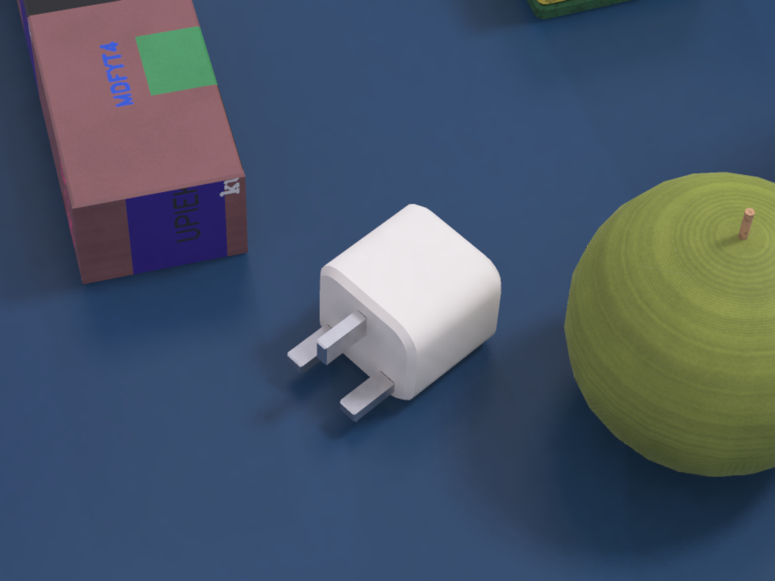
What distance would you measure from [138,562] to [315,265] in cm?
11.2

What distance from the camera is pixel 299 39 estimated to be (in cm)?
66.5

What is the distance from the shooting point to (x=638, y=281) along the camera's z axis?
52.4 centimetres

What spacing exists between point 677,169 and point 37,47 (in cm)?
20.1

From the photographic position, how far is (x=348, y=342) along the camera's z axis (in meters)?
0.563

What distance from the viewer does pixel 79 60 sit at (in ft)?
1.988

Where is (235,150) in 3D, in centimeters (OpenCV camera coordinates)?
(-4.4, -4.0, 58.7)

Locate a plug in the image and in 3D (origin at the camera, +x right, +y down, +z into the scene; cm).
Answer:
(402,307), at (0.4, 0.5, 55.7)

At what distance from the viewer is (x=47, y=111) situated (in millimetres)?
609

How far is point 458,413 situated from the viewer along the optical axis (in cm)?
57.9

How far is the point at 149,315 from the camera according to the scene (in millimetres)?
596

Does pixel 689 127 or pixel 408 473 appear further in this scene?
pixel 689 127

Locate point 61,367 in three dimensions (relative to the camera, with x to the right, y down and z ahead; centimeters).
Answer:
(-9.4, 2.2, 58.4)

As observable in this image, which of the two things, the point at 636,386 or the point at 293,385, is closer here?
the point at 636,386

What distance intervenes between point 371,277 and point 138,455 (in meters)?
0.082

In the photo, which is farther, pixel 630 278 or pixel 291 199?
pixel 291 199

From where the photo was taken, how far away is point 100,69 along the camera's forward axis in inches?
23.79

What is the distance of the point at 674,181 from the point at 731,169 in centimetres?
9.6
